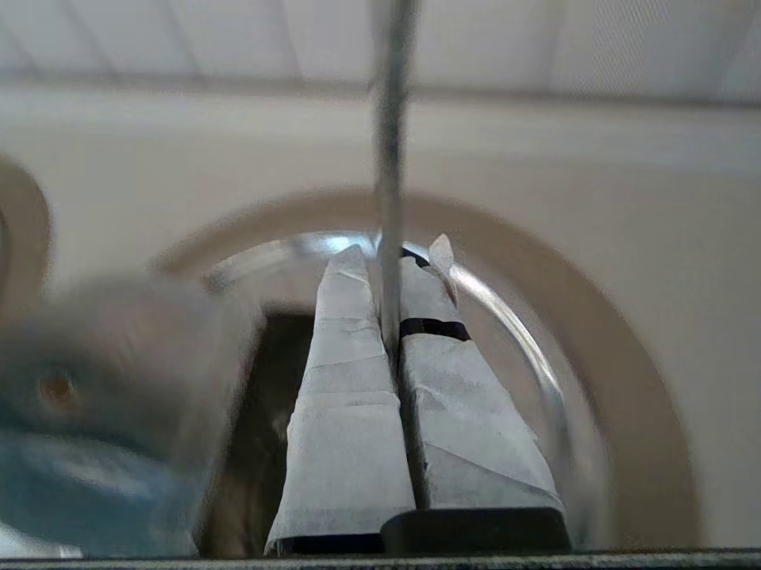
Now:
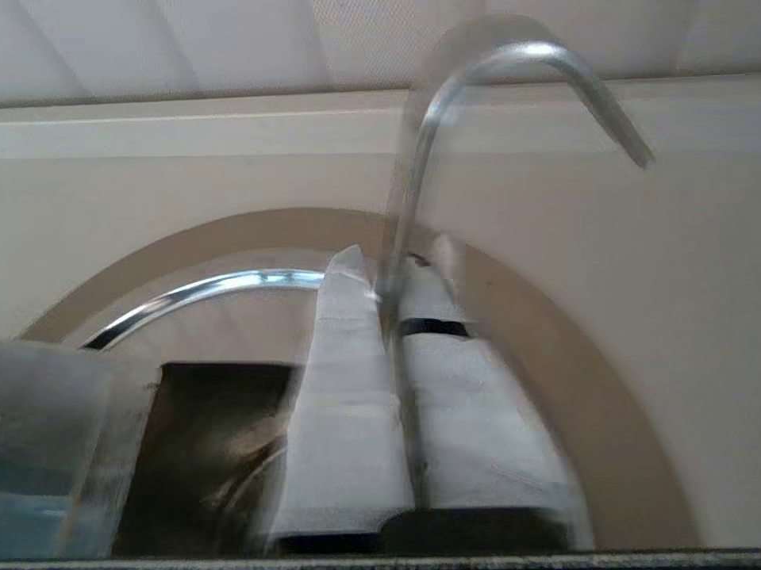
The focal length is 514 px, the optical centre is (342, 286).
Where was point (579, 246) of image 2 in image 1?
[620, 240]
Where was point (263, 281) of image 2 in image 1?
[348, 246]
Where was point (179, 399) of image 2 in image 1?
[277, 335]
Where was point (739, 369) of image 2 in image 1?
[744, 350]
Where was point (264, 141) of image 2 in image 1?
[353, 128]
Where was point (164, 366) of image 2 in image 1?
[267, 314]
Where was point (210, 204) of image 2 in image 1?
[303, 178]
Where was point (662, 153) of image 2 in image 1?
[702, 166]
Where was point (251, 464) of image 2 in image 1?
hidden
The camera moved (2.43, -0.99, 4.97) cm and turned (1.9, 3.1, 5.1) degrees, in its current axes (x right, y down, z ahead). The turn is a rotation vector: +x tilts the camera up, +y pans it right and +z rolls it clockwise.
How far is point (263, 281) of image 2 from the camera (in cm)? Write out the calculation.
Same point in image 1: (348, 246)
Lens distortion: small
Corrected for the turn = (348, 246) rotated by (-1.9, -3.1, -5.1) degrees = (317, 264)
Disparity in x = 317 - 263 = 54 px
Pixels from centre = 317 - 342 = -25 px
Depth = (focal length · move right - pixels from centre · move ahead) / disparity = (514 · 2.43 - (-25) · 4.97) / 54 = (1249.02 - (-124.25)) / 54 = 1373.27 / 54 = 25.4 cm
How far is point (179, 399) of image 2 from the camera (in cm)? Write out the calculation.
Same point in image 1: (277, 335)
Lens distortion: small
Corrected for the turn = (277, 335) rotated by (-1.9, -3.1, -5.1) degrees = (254, 360)
Disparity in x = 254 - 179 = 75 px
Pixels from centre = 254 - 342 = -88 px
Depth = (focal length · move right - pixels from centre · move ahead) / disparity = (514 · 2.43 - (-88) · 4.97) / 75 = (1249.02 - (-437.36)) / 75 = 1686.38 / 75 = 22.5 cm
